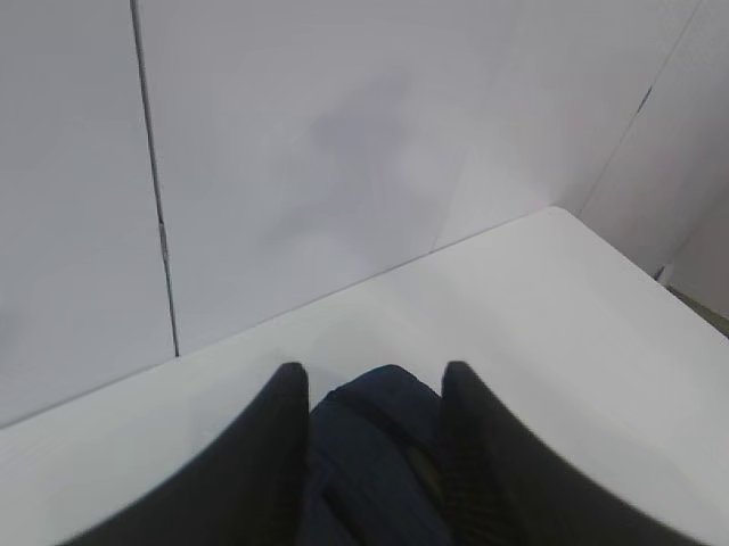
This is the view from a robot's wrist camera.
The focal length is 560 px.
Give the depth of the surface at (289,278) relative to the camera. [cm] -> 65.9
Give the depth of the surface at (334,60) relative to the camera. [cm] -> 46.3
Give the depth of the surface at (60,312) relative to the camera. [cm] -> 49.7
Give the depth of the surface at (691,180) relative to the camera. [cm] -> 127.3
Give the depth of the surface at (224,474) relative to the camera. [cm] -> 7.7
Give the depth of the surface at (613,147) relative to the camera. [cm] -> 92.1
